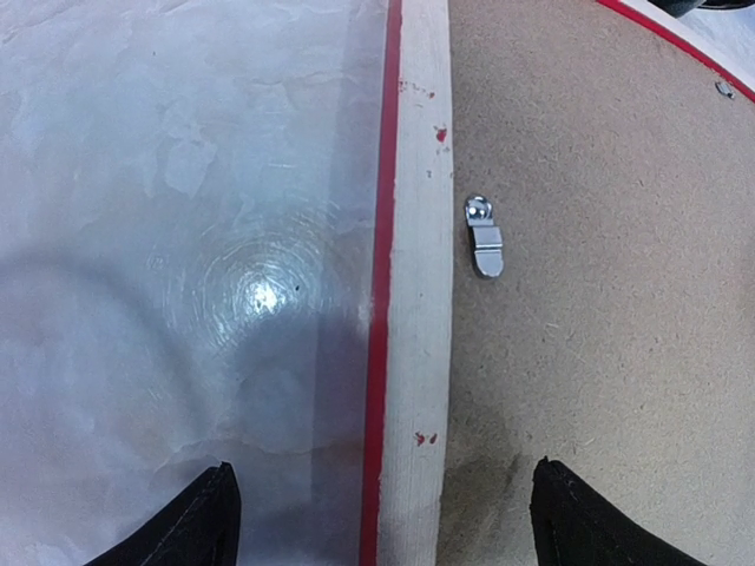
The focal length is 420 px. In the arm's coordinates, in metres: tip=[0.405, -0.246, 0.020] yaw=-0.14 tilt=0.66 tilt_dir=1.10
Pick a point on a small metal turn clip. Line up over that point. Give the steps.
Small metal turn clip: pixel (485, 242)
Where the gripper would land: (383, 490)
Error right in the picture ≈ 0.030 m
Error up in the picture ≈ 0.063 m
Picture right, in the arm's axes = (cos(yaw), sin(yaw)) = (cos(-0.14), sin(-0.14)) = (0.990, -0.140)
Picture up, in the arm's axes = (-sin(yaw), cos(yaw)) = (0.140, 0.990)
Move = error right × picture right + error up × picture up = 0.030 × (0.990, -0.140) + 0.063 × (0.140, 0.990) = (0.039, 0.058) m
Target = tip + move = (0.405, -0.246) + (0.039, 0.058) = (0.444, -0.188) m
Distance to move = √(0.039² + 0.058²) = 0.070 m
Lined up before moving (within 0.02 m)? 0.070 ≥ 0.02, so no
